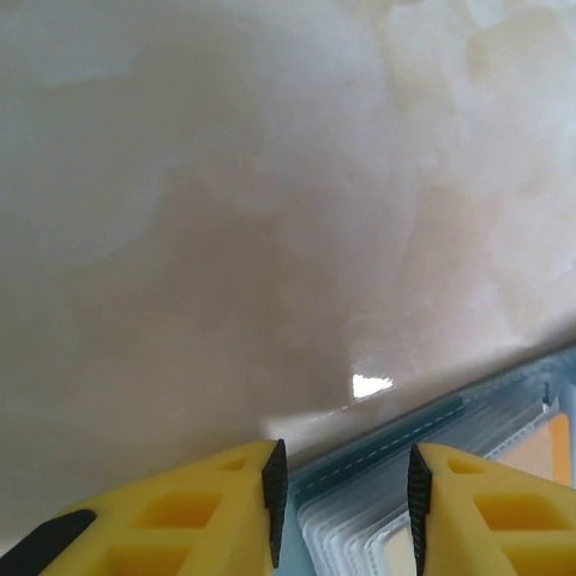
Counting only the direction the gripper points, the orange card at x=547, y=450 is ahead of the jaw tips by 2.2 cm.
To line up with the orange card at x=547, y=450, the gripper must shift right.
